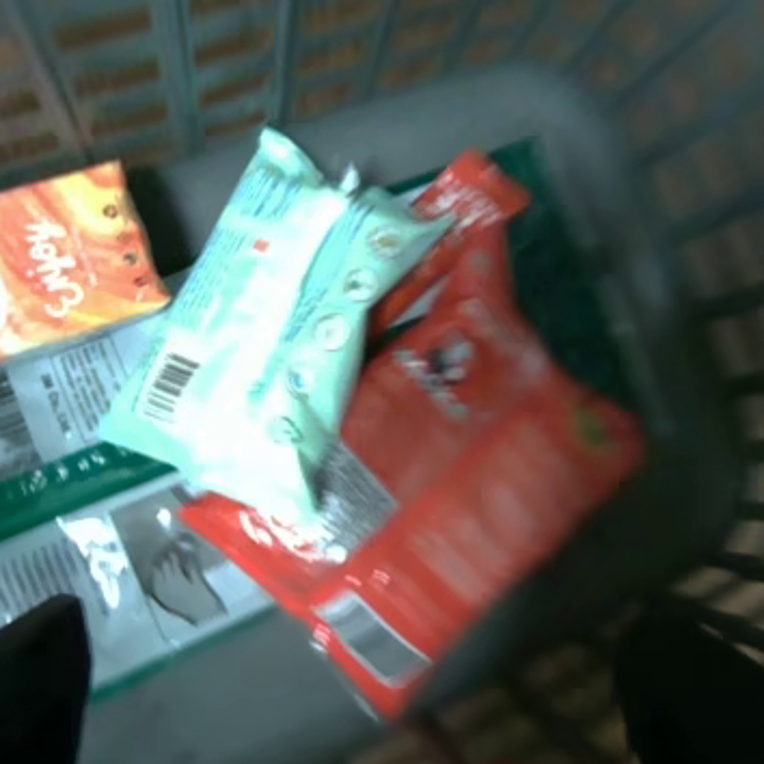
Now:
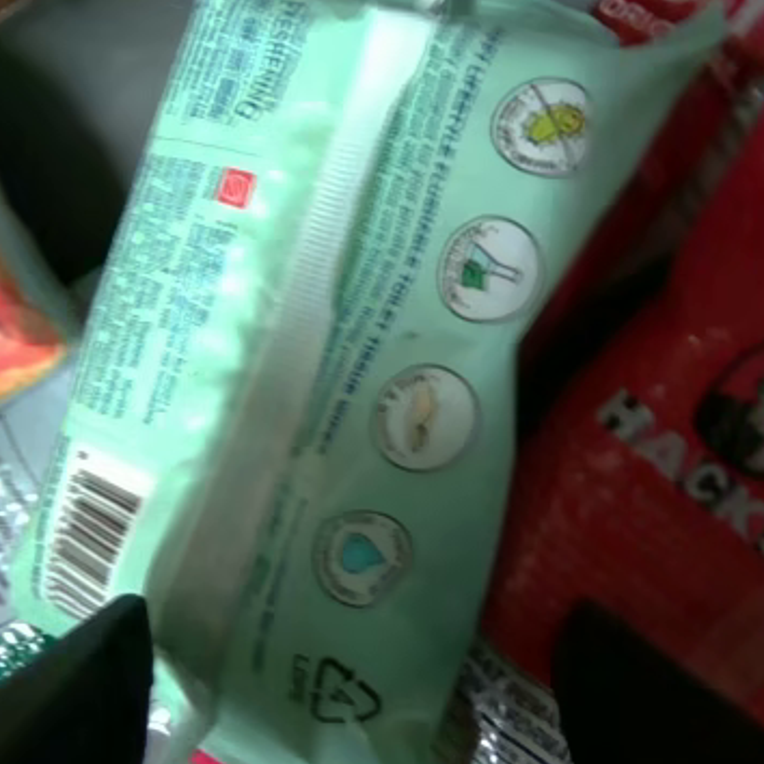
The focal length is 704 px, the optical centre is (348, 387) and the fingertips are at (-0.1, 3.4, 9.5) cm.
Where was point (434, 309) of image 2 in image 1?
[339, 296]
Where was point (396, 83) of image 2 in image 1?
[332, 217]
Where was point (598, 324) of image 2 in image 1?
[399, 324]
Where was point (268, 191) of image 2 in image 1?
[274, 248]
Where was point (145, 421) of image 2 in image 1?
[208, 331]
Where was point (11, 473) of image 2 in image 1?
[111, 363]
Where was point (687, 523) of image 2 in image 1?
[423, 397]
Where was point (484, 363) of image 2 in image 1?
[354, 315]
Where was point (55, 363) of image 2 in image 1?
[164, 305]
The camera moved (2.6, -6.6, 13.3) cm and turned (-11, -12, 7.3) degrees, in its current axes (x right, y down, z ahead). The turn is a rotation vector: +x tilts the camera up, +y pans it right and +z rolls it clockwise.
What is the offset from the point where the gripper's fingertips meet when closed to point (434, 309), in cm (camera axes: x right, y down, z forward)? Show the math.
In image 1: (339, 296)
Lens distortion: small
With the camera's turn undone = (339, 296) rotated by (11, 12, -7.3) degrees = (470, 142)
Parallax in y = 142 - 309 = -167 px
Pixels from centre = 142 - 387 = -245 px
Depth = (focal length * move down - pixels from centre * move ahead) / parallax = (704 * (-6.6) - (-245) * 13.3) / (-167) = (-4646.4 - (-3258.5)) / (-167) = -1387.9 / (-167) = 8.3 cm
Right of the camera = (x - centre x) * depth / focal length = (434 - 348) * 8.3 / 704 = 1.0 cm
Down from the camera = (y - centre y) * depth / focal length = (309 - 387) * 8.3 / 704 = -0.9 cm
Offset = (right, down, depth) - fingertips = (1.0, -0.9, 8.3) - (-0.1, 3.4, 9.5) = (1.1, -4.3, -1.2) cm
Would the fingertips close on that exact spot? no
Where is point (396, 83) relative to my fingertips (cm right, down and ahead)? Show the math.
In image 1: (332, 217)
Lens distortion: small
With the camera's turn undone = (332, 217) rotated by (11, 12, -7.3) degrees = (452, 55)
Parallax in x = 452 - 396 = 56 px
Pixels from centre = 452 - 348 = 104 px
Depth = (focal length * move right - pixels from centre * move ahead) / parallax = (704 * 2.6 - 104 * 13.3) / 56 = (1830.4 - 1383.2) / 56 = 447.2 / 56 = 8.0 cm
Right of the camera = (x - centre x) * depth / focal length = (396 - 348) * 8.0 / 704 = 0.5 cm
Down from the camera = (y - centre y) * depth / focal length = (83 - 387) * 8.0 / 704 = -3.5 cm
Offset = (right, down, depth) - fingertips = (0.5, -3.5, 8.0) - (-0.1, 3.4, 9.5) = (0.6, -6.9, -1.5) cm
Would the fingertips close on that exact spot? no
